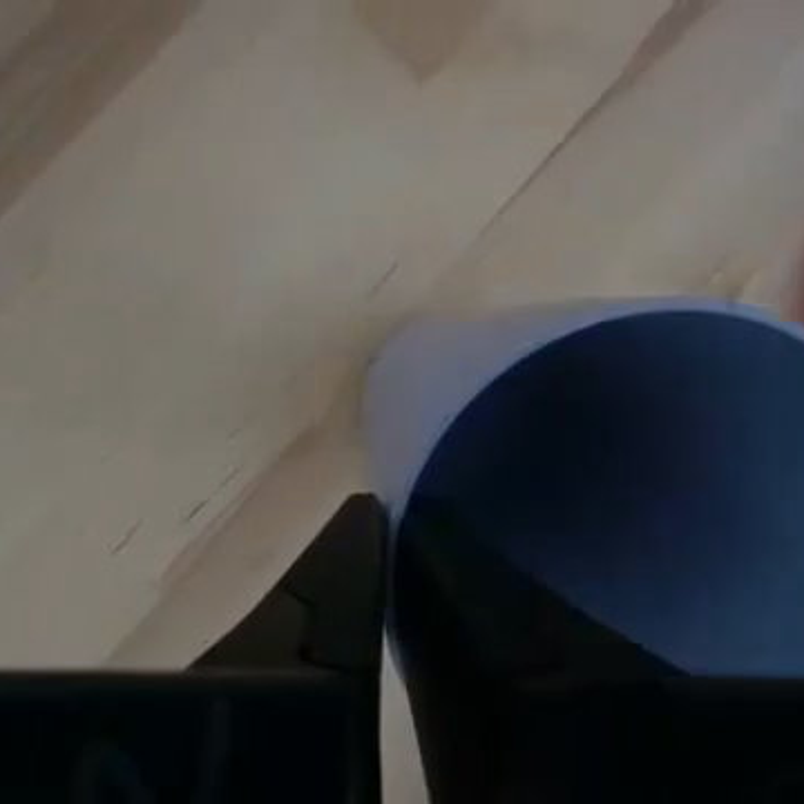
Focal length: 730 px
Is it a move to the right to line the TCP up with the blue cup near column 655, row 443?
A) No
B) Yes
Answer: B) Yes
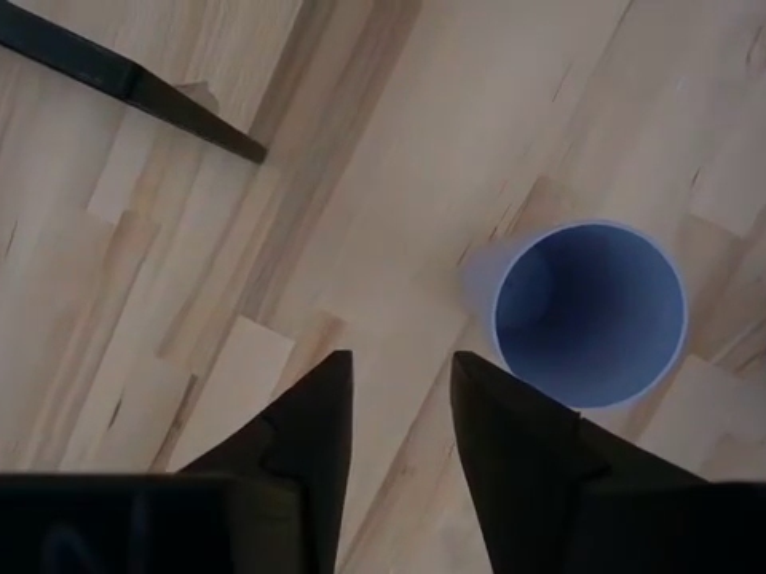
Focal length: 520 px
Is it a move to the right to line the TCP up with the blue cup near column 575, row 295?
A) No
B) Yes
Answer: B) Yes
